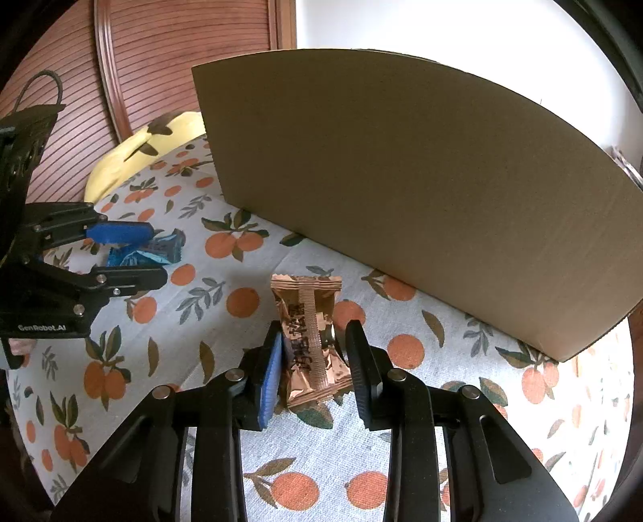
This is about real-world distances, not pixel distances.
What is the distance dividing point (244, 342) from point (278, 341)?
0.035 metres

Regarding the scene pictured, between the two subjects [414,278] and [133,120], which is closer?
[414,278]

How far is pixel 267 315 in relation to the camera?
0.444ft

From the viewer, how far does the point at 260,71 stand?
0.295ft

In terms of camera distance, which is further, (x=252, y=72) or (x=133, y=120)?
(x=133, y=120)

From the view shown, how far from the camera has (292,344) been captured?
0.103 meters

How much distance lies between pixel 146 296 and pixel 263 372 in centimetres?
11.9

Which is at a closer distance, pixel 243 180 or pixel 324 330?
pixel 324 330

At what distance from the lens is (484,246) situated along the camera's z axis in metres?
0.094

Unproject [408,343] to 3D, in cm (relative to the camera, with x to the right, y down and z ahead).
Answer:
(5.0, 4.2, 12.3)

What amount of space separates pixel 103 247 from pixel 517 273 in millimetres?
314

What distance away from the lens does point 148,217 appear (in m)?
0.197

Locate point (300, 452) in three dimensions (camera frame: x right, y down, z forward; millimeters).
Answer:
(-7, 85, 89)

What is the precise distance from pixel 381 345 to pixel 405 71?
0.126 metres

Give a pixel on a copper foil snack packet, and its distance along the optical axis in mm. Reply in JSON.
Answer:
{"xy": [308, 340], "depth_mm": 103}

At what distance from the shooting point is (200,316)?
0.134m

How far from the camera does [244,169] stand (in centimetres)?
15.5

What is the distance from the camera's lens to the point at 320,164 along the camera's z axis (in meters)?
0.118

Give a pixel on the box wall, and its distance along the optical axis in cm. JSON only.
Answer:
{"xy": [401, 181], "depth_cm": 9.9}
